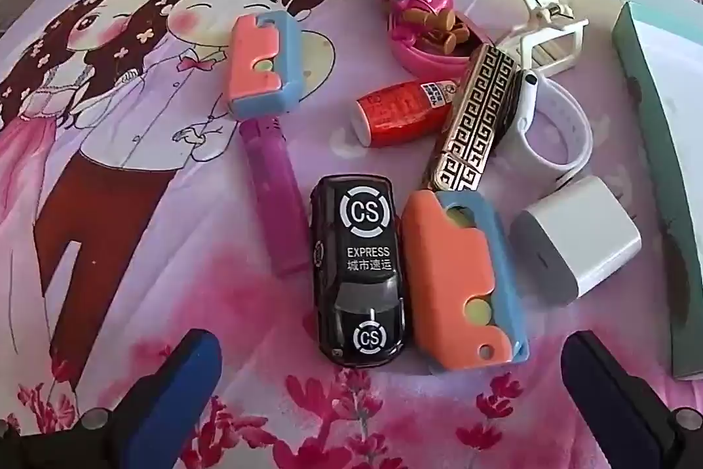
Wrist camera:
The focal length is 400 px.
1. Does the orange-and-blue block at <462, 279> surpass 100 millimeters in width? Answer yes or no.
No
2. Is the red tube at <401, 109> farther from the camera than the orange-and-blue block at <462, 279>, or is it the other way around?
The red tube
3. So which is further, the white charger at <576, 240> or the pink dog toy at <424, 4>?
The pink dog toy
